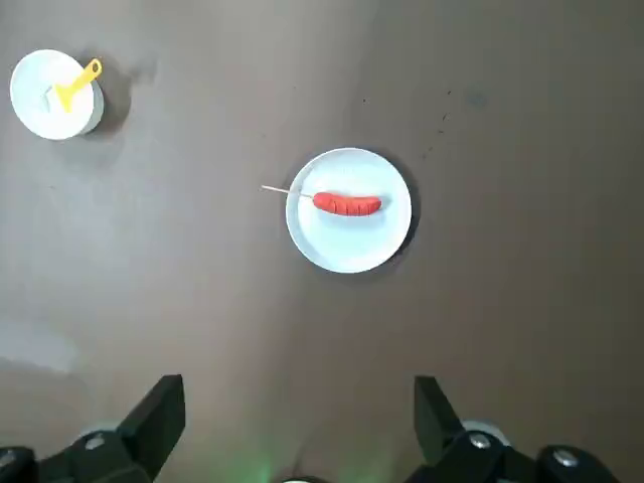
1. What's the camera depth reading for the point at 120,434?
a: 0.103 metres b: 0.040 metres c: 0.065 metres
a
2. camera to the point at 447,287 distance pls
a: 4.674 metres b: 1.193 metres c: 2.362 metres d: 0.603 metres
d
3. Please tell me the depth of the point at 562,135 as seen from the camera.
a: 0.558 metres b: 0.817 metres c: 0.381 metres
a
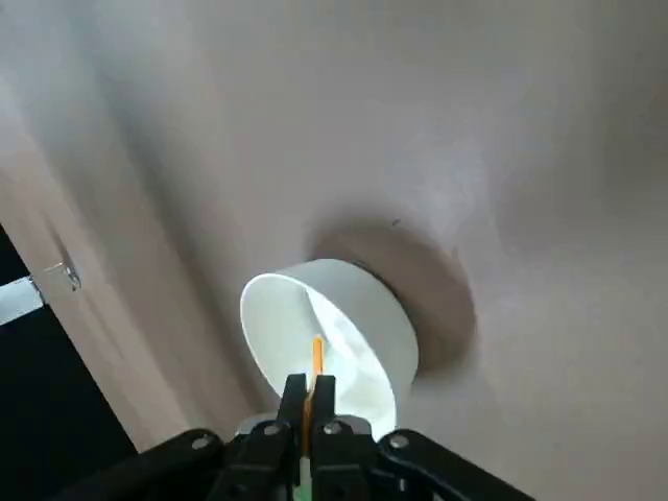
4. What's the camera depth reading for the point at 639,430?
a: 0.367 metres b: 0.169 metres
b
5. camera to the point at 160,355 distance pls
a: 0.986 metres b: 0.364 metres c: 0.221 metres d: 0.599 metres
d
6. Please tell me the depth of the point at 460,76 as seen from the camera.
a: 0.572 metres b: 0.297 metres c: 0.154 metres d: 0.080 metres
c
